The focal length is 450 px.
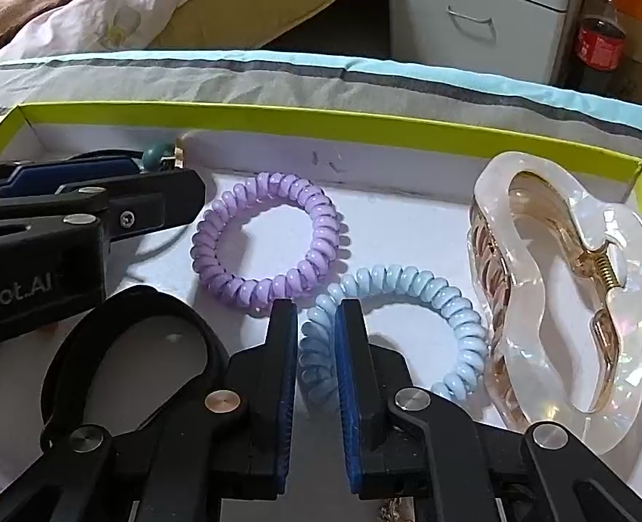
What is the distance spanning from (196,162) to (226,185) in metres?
0.019

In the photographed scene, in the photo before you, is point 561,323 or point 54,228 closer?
point 54,228

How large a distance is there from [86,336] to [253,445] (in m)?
0.083

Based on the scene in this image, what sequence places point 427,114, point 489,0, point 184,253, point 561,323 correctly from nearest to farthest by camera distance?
point 561,323, point 184,253, point 427,114, point 489,0

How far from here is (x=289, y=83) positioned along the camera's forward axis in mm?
205

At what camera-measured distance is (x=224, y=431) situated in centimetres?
7.6

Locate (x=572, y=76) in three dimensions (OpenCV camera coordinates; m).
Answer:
(0.550, -0.380, 0.794)

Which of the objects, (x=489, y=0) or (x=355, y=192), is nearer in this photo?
(x=355, y=192)

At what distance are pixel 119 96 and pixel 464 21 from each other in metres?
0.787

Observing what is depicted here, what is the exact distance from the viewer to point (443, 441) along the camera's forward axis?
71 millimetres

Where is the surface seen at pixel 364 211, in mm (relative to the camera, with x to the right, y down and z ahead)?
(16, -18, 160)

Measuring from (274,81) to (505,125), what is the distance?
4.44 inches

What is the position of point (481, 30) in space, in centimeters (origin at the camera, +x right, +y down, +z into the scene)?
(32.7, -45.1, 76.5)

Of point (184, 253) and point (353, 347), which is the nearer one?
point (353, 347)

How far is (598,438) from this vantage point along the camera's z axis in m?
0.083

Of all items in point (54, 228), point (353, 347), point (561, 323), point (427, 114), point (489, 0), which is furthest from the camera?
point (489, 0)

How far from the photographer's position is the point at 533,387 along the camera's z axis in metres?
0.089

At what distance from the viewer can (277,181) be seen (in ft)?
0.533

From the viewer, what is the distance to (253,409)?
8.3 centimetres

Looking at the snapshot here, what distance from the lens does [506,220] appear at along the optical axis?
11.4 centimetres

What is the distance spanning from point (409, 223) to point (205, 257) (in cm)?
7.2

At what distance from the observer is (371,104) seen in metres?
0.192

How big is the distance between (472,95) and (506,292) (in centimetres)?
11.7
